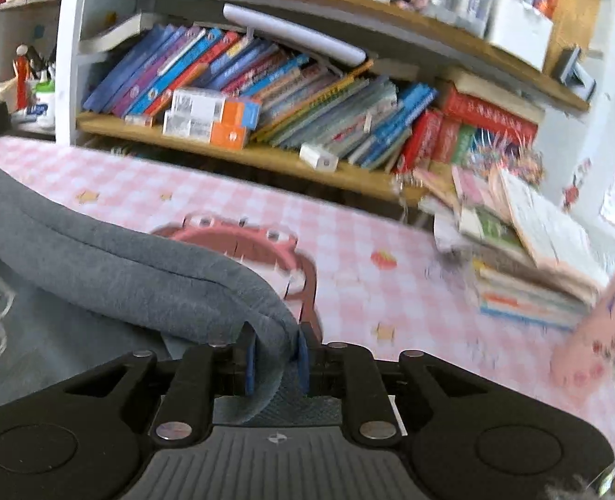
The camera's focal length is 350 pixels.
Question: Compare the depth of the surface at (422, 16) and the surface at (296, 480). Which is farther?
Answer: surface at (422, 16)

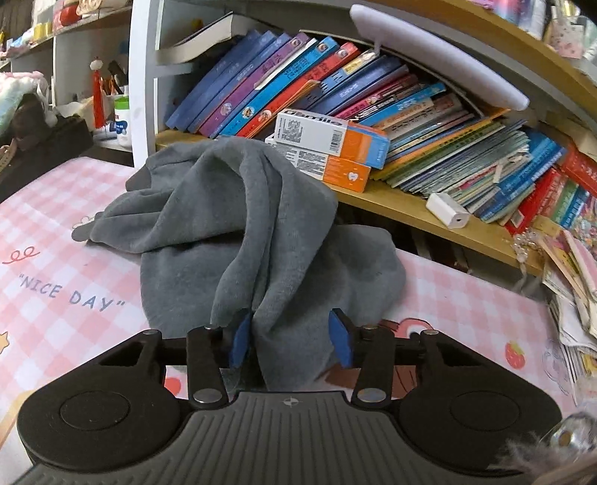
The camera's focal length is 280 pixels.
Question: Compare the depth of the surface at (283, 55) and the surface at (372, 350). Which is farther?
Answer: surface at (283, 55)

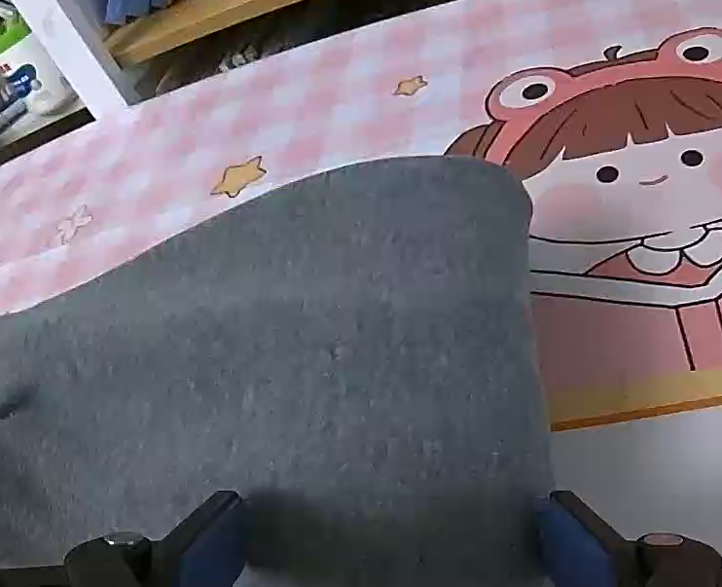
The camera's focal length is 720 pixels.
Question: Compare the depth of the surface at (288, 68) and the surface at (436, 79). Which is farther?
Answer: surface at (288, 68)

